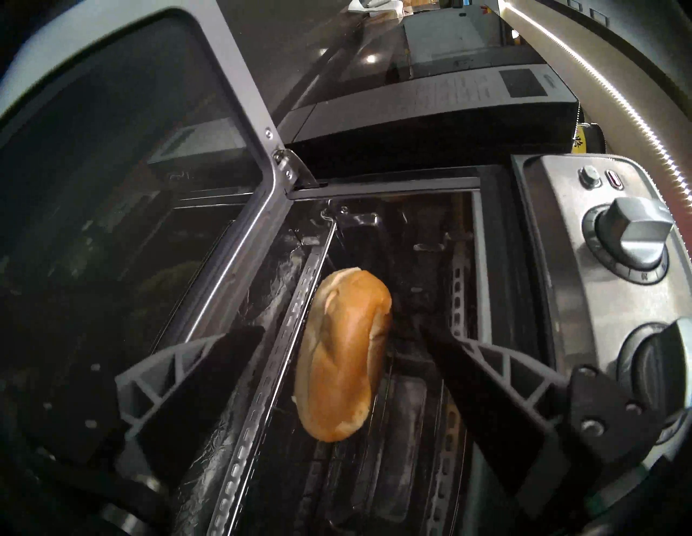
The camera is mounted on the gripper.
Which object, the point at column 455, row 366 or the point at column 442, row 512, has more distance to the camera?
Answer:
the point at column 442, row 512
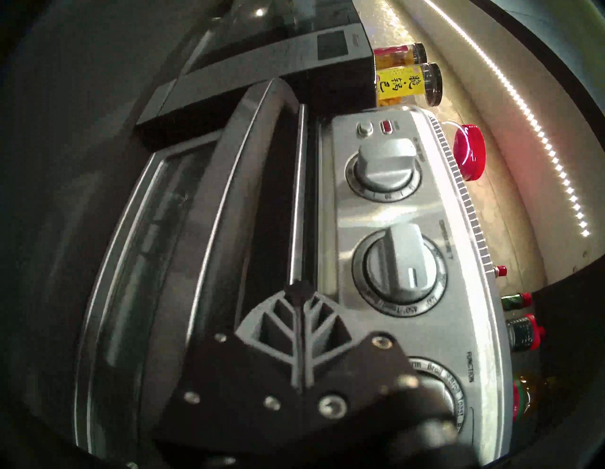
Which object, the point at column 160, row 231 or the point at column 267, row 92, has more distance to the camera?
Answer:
the point at column 160, row 231
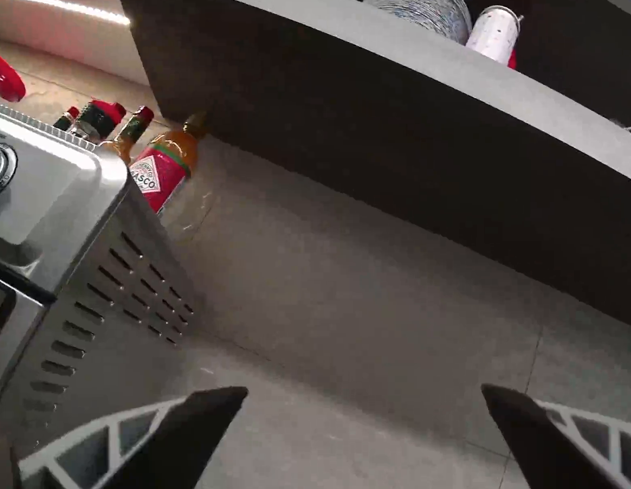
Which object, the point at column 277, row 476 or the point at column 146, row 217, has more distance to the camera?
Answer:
the point at column 277, row 476
